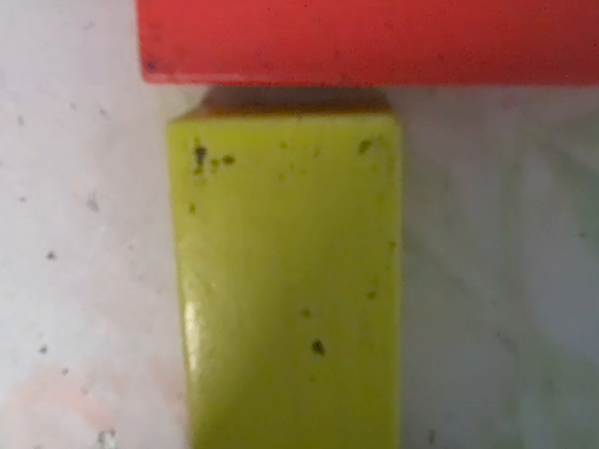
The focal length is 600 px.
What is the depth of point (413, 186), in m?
0.09
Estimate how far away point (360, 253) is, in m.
0.07
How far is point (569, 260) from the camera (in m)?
0.09
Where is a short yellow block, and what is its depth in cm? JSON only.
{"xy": [287, 187], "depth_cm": 7.0}
